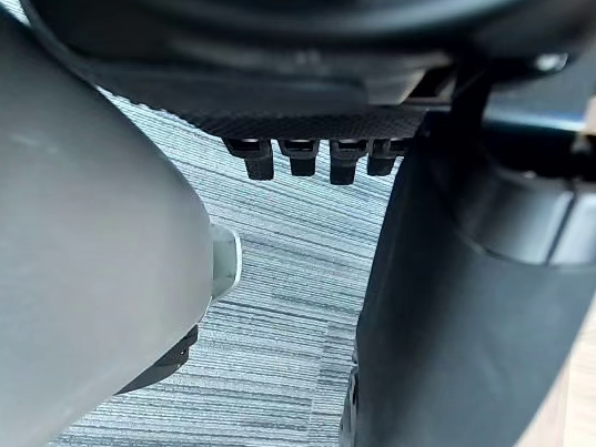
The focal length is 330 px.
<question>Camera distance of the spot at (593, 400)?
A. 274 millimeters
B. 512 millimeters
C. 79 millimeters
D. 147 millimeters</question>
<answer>B. 512 millimeters</answer>
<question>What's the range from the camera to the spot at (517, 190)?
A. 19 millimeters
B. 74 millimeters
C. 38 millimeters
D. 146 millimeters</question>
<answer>C. 38 millimeters</answer>
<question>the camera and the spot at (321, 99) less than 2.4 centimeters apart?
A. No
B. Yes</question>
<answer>A. No</answer>
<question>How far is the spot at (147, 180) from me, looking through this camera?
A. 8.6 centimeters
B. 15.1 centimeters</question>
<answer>A. 8.6 centimeters</answer>
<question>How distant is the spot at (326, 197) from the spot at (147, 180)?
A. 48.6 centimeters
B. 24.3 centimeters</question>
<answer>A. 48.6 centimeters</answer>
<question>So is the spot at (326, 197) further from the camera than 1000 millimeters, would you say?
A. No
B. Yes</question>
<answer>A. No</answer>
